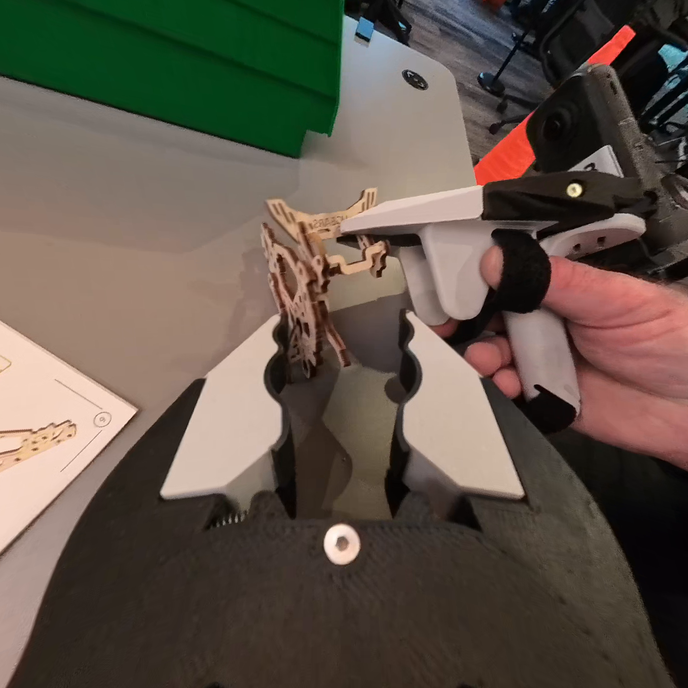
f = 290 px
Taking depth into account, the point at (668, 87) and the point at (142, 173) are 512 cm apart.
The estimated depth of the point at (325, 308) from the camera is 13 cm.
Going straight from the point at (325, 308) to the point at (35, 133) covers 20 cm.
In this image, the depth of the point at (35, 133) is roughly 17 cm.
The point at (393, 660) is at a depth of 4 cm.
The depth of the point at (142, 173) is 18 cm.
In the comparison between the point at (448, 4) and the point at (519, 192), the closer to the camera is the point at (519, 192).
